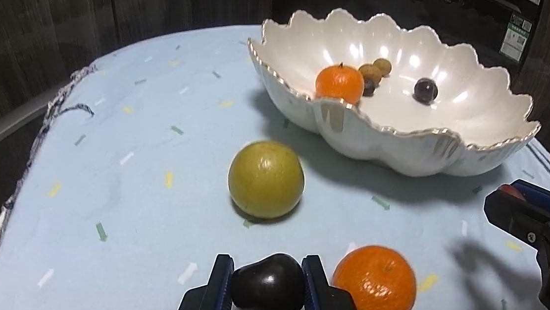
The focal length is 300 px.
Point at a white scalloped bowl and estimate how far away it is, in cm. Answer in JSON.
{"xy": [475, 123], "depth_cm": 26.6}
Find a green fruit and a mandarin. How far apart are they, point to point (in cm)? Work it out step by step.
Green fruit: at (266, 174), depth ~ 17.5 cm
Mandarin: at (376, 275), depth ~ 13.1 cm
Gap in the image plane ~ 7.0 cm
Depth gap = 17.5 - 13.1 = 4.4 cm
Total distance = sqrt(gap in the image plane**2 + depth gap**2) = sqrt(7.0**2 + 4.4**2) = 8.3 cm
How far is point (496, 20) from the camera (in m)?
0.368
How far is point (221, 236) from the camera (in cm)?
18.6
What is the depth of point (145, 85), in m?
0.319
